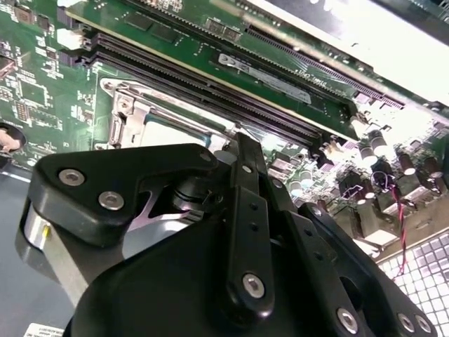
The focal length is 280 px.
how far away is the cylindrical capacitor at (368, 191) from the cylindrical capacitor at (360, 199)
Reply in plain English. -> Around 0.9 centimeters.
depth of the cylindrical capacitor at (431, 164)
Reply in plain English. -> It's 16.8 centimeters away.
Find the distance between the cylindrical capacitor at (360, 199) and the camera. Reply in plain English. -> Its depth is about 19.0 centimeters.
